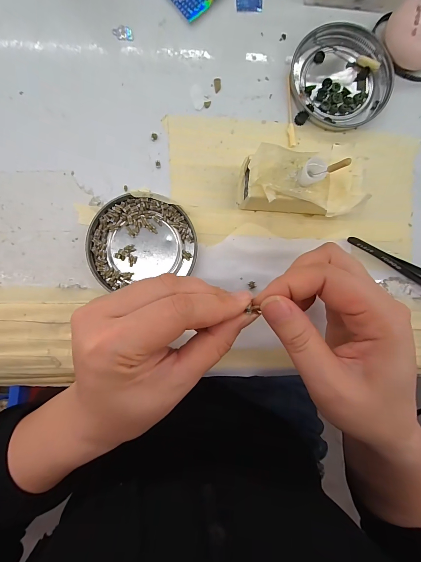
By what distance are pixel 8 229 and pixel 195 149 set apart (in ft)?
0.51

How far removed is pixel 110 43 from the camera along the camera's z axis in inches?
8.68

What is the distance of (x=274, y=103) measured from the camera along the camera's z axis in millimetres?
225

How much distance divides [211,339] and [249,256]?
9.0 centimetres

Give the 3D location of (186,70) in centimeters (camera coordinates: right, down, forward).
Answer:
(-1.9, -16.5, 22.3)

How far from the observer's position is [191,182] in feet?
0.73

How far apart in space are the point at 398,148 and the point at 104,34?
0.25 m

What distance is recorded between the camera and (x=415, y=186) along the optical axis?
0.755ft

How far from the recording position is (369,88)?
0.23m

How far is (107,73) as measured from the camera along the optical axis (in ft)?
0.72

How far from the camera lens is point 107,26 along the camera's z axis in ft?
0.72

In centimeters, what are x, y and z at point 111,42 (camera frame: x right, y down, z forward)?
(-7.7, -18.6, 22.1)

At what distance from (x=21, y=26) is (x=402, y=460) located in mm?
402

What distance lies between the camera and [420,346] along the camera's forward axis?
230 mm

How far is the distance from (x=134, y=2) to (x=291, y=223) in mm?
211

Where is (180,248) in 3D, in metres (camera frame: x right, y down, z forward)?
(-0.024, -0.025, 0.220)

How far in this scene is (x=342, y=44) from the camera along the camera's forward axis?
228 millimetres

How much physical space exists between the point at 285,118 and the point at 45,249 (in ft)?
0.70
